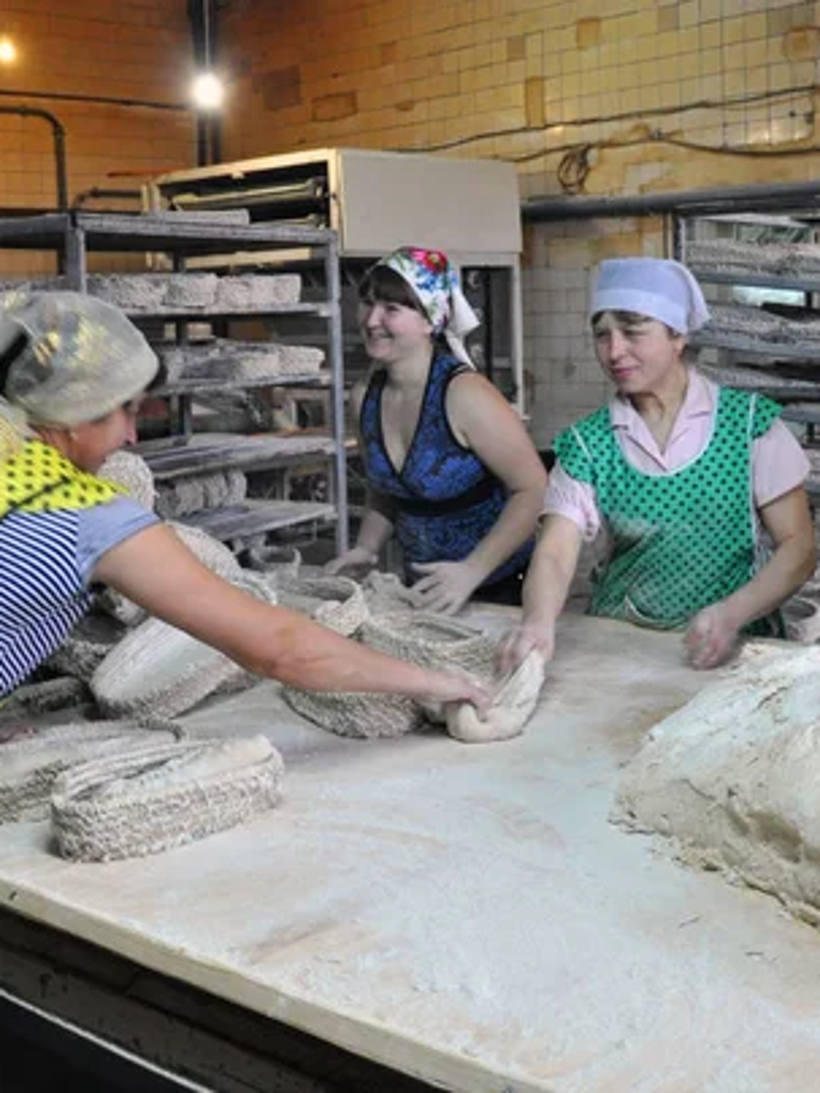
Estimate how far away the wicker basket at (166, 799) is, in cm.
185.1
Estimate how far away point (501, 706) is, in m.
2.201
